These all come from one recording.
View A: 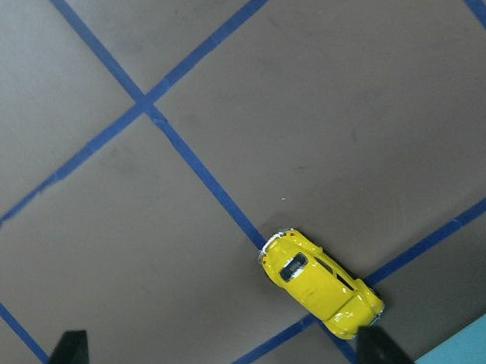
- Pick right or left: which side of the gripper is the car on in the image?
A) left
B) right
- B
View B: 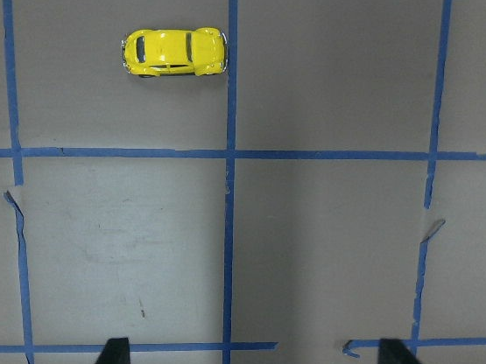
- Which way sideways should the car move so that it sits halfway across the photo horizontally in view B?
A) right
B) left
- A
